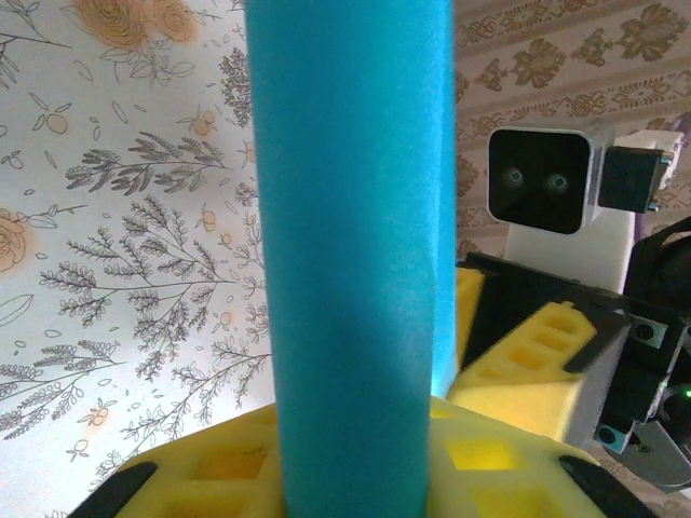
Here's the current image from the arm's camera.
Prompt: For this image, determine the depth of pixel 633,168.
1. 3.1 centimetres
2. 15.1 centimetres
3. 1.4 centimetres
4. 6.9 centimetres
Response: 2

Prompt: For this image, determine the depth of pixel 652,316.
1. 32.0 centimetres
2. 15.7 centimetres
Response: 2

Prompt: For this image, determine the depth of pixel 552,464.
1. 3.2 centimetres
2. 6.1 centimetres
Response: 2

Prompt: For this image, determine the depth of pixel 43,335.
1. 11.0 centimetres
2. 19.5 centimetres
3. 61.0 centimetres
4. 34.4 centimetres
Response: 2

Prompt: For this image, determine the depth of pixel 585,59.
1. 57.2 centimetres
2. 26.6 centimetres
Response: 1

